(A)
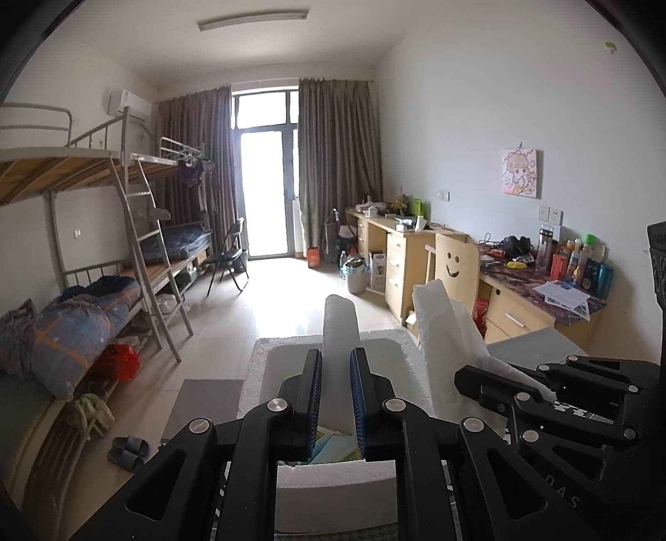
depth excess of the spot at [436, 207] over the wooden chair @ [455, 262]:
1.10 m.
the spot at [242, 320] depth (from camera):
2.10 m.
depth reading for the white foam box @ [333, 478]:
0.13 m.
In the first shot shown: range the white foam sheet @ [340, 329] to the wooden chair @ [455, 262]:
1.11 m.
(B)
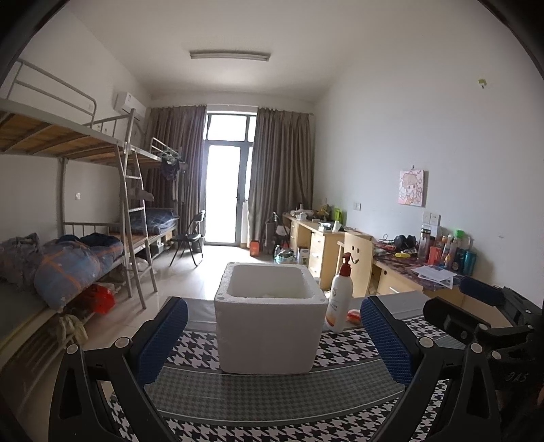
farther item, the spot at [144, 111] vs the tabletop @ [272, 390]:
The spot at [144, 111].
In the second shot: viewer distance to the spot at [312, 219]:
3.03 m.
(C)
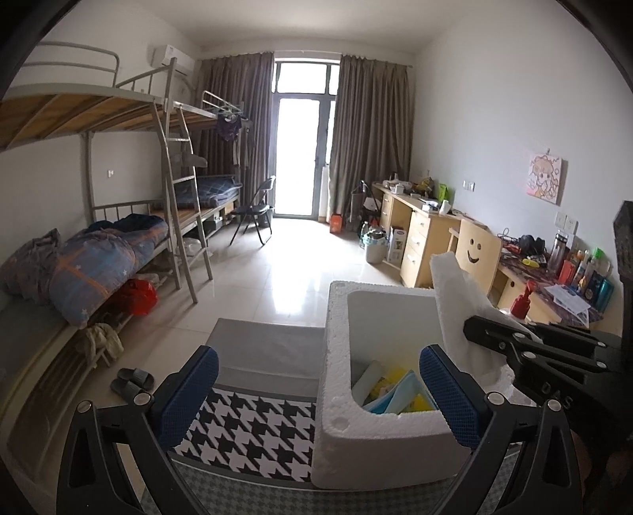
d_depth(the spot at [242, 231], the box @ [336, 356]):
2.90 m.
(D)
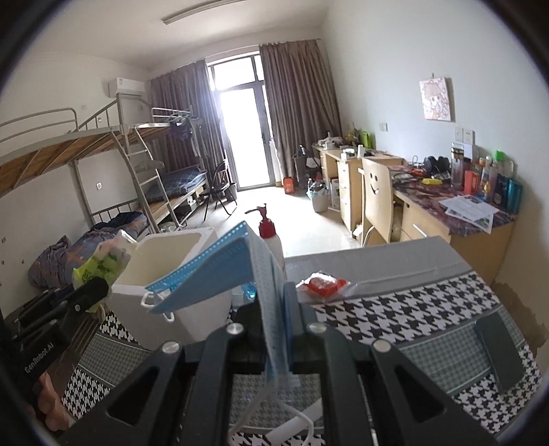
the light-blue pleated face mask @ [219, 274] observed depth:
0.12 m.
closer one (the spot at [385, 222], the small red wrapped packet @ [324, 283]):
The small red wrapped packet @ [324, 283].
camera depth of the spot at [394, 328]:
0.28 m.
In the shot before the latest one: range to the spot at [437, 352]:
0.10 m.
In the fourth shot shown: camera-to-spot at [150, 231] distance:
1.83 m.
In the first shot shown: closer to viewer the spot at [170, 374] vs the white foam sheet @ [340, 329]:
The white foam sheet @ [340, 329].
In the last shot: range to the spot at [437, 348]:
0.22 m.
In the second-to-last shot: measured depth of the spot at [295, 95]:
2.90 m.
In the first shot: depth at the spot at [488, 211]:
1.50 m.
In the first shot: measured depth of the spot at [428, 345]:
0.15 m.
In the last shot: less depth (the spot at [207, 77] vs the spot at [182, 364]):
The spot at [182, 364].
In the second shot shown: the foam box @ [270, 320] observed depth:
0.29 m.
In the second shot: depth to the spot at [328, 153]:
3.15 m.
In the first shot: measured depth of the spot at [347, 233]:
3.05 m.
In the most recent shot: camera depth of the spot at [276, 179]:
3.85 m.
